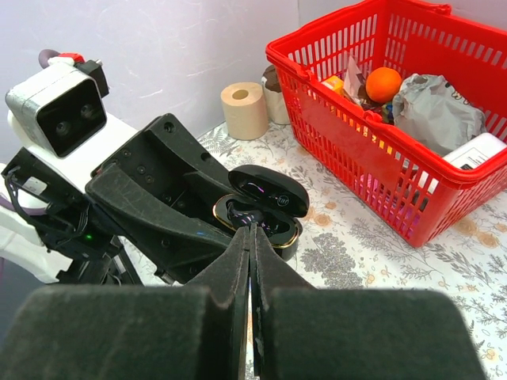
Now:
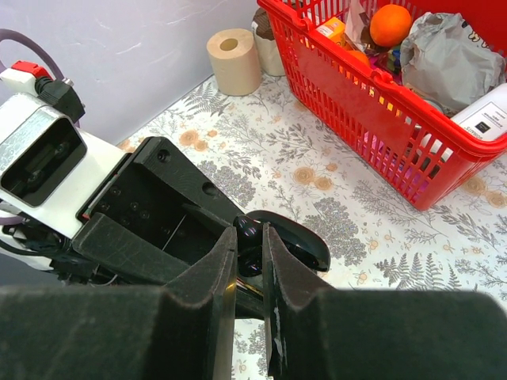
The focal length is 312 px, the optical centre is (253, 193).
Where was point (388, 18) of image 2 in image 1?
[381, 78]
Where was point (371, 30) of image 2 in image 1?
[367, 87]
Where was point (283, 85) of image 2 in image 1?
[288, 132]
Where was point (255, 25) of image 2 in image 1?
[264, 80]
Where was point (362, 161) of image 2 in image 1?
[359, 200]
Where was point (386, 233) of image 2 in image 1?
[382, 268]
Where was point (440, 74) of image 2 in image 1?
[427, 123]
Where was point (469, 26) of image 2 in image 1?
[451, 86]
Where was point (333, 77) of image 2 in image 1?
[332, 122]
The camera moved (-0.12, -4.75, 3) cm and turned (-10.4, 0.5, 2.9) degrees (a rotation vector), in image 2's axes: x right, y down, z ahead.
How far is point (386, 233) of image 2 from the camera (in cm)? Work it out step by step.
Match in image 1: (382, 268)
Lens distortion: small
With the camera's turn undone = (382, 268) rotated by (10.4, -0.5, -2.9) degrees = (378, 204)
Shift in y = 204 - 233 = -29 px
Pixels from centre = 204 - 193 = 11 px
Depth = (focal length * move down - pixels from centre * move ahead) / shift = (312 * (-4.75) - 11 * 3) / (-29) = (-1482 - 33) / (-29) = -1515 / (-29) = 52.2 cm
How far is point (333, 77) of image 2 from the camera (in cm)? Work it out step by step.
Match in image 1: (332, 122)
Lens distortion: small
With the camera's turn undone = (332, 122) rotated by (10.4, -0.5, -2.9) degrees = (329, 55)
Shift in y = 55 - 77 = -22 px
Pixels from centre = 55 - 193 = -138 px
Depth = (focal length * move down - pixels from centre * move ahead) / shift = (312 * (-4.75) - (-138) * 3) / (-22) = (-1482 - (-414)) / (-22) = -1068 / (-22) = 48.5 cm
